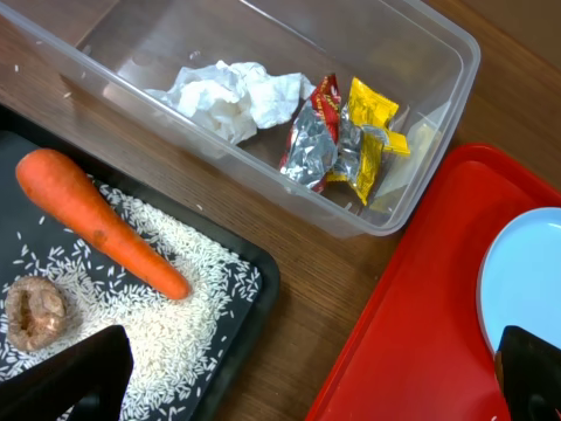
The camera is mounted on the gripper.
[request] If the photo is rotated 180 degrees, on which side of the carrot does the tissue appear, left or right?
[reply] Left
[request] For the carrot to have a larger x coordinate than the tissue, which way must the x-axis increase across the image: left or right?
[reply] Left
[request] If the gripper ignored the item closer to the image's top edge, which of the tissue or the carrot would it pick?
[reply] The carrot
